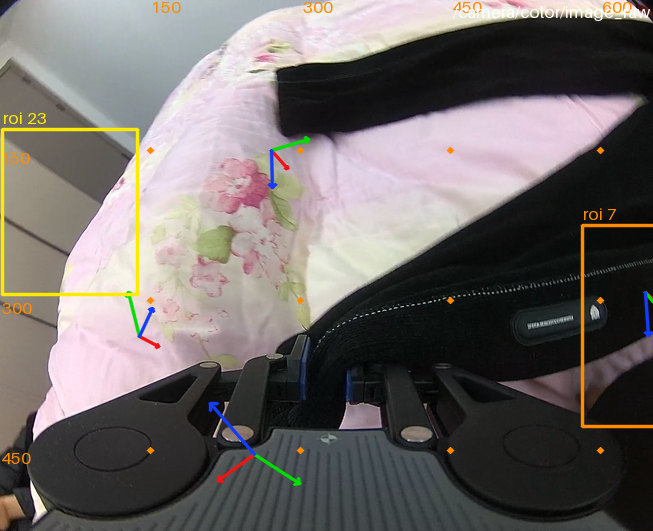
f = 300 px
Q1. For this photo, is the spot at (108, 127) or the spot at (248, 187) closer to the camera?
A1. The spot at (248, 187).

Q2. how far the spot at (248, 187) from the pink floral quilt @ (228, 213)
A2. Approximately 4.3 cm.

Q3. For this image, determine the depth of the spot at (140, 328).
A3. Approximately 21.3 cm.

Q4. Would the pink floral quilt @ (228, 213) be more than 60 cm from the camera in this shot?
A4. No.

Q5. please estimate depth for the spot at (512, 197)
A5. Approximately 23.2 cm.

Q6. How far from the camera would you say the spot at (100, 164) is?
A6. Approximately 226.5 cm.

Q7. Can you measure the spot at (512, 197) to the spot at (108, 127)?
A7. Approximately 345.9 cm.

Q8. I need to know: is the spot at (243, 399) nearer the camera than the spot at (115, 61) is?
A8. Yes.

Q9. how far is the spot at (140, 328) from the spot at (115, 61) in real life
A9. Approximately 271.7 cm.

